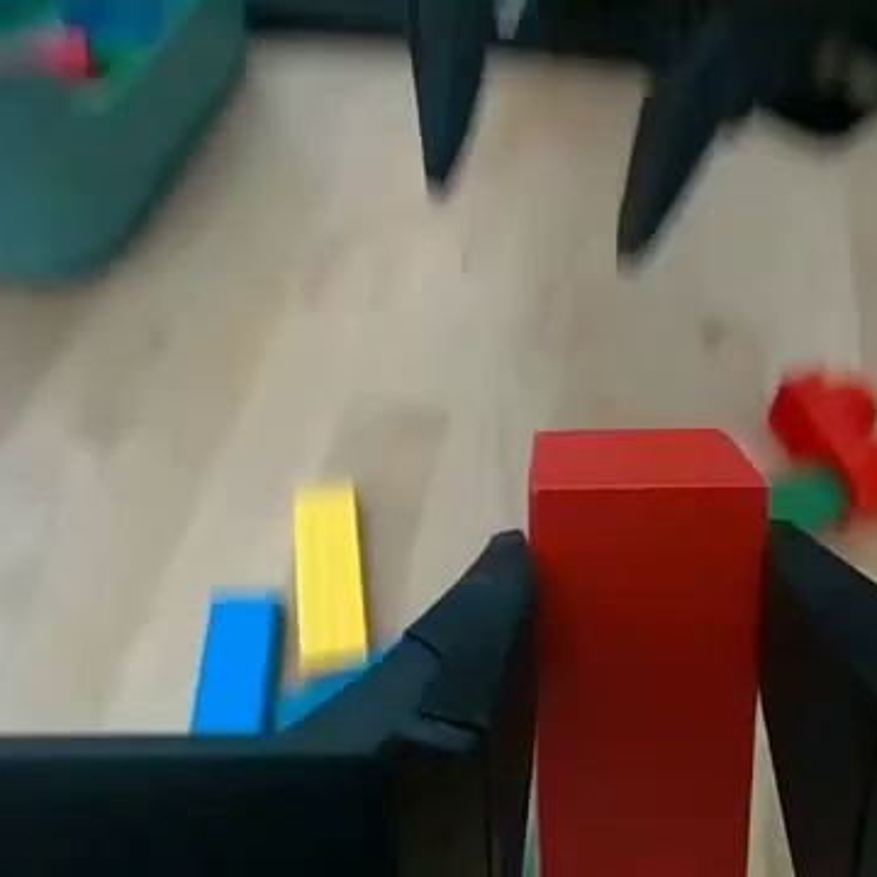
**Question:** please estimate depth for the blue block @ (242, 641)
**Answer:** ~11.0 in

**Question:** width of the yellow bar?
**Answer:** ~0.9 in

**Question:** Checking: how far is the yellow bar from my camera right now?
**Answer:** ~11.5 in

